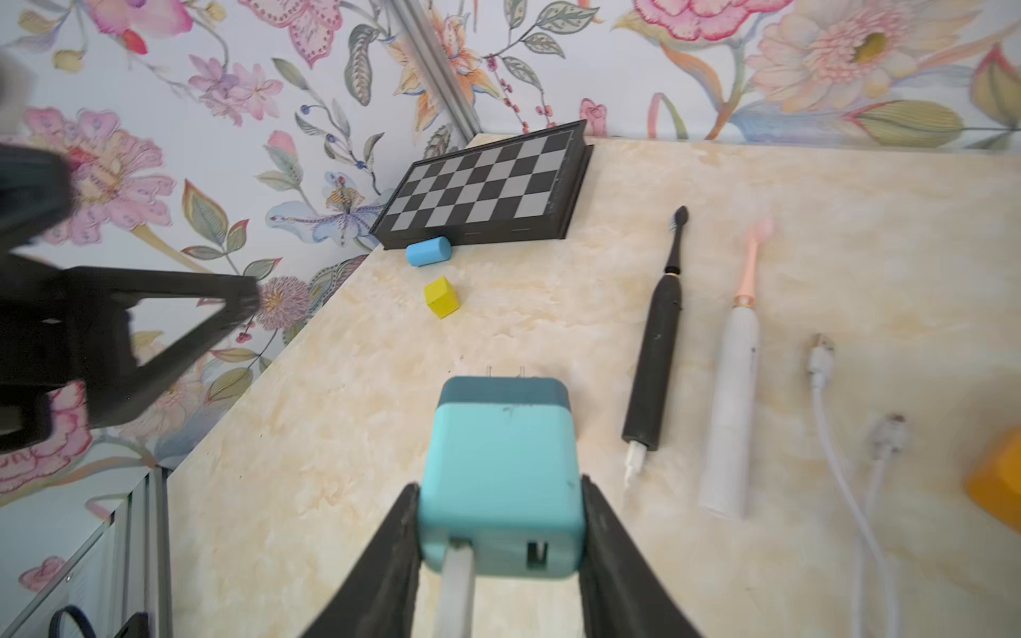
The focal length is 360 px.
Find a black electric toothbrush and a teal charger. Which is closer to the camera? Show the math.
Black electric toothbrush: at (643, 421), depth ≈ 24.3 cm
Teal charger: at (501, 481), depth ≈ 8.3 cm
Depths: 8.3 < 24.3
Closer to the camera: teal charger
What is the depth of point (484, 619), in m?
0.240
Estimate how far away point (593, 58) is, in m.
0.443
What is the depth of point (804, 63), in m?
0.319
